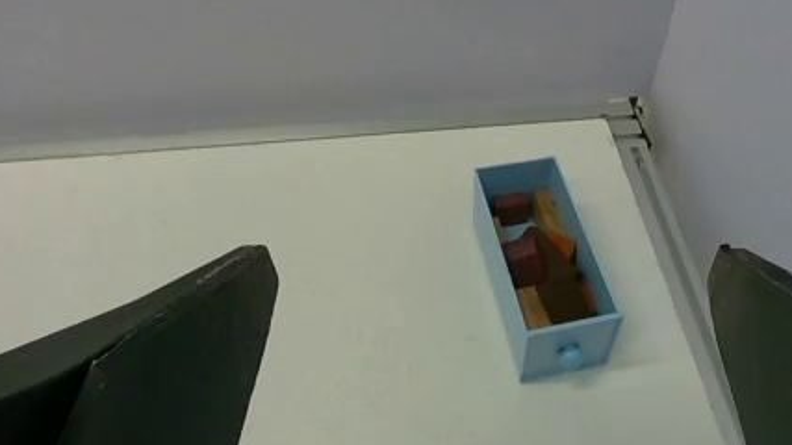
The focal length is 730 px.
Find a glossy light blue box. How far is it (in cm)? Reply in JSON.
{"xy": [570, 347], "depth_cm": 55.3}
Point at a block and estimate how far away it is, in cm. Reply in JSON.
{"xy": [512, 208], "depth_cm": 65.2}
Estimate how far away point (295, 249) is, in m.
0.64
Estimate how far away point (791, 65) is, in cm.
52.4
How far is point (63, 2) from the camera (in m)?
0.61
